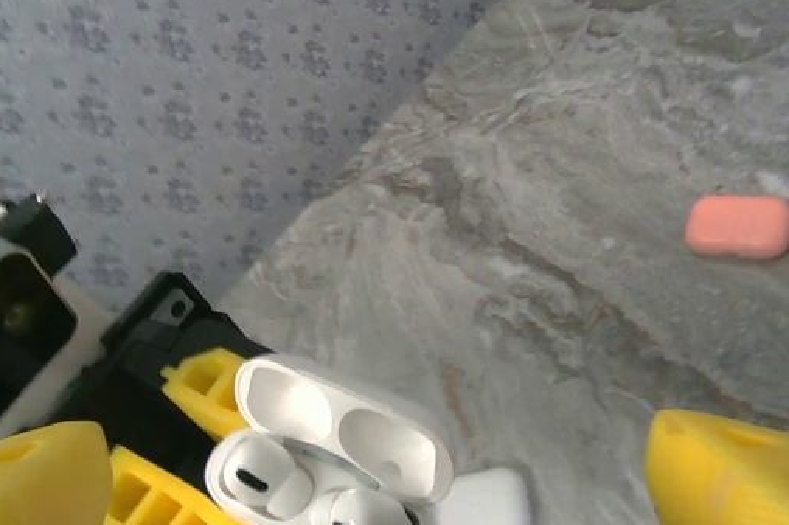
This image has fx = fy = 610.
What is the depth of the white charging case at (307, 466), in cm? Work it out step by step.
Physical span ~ 5.2 cm
Endpoints: (226, 439), (430, 508)
Span in pixels = sqrt((430 - 226)**2 + (508 - 439)**2) = 215 px
Distance = focal length * physical span / span in pixels = 610 * 5.2 / 215 = 14.8 cm
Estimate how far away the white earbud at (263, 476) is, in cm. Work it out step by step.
Physical span ~ 2.1 cm
Endpoints: (235, 448), (299, 511)
Span in pixels = sqrt((299 - 235)**2 + (511 - 448)**2) = 90 px
Distance = focal length * physical span / span in pixels = 610 * 2.1 / 90 = 14.2 cm
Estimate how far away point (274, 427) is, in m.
0.153
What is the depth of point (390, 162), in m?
0.686
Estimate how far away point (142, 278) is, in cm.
70.7
